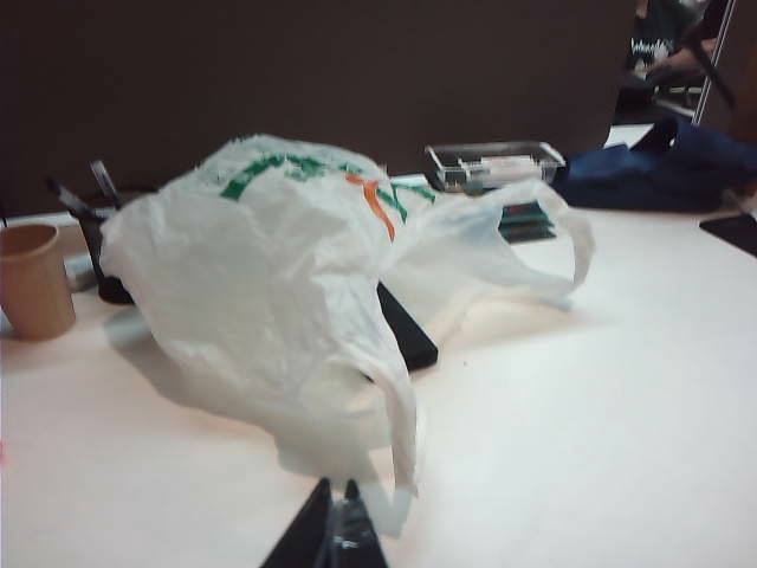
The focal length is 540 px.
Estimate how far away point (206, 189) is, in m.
0.434
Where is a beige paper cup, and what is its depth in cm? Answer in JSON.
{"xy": [36, 296], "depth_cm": 49.3}
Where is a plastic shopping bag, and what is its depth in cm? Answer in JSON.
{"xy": [251, 265], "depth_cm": 40.3}
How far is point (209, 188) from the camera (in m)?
0.432
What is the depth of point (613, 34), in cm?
83.5
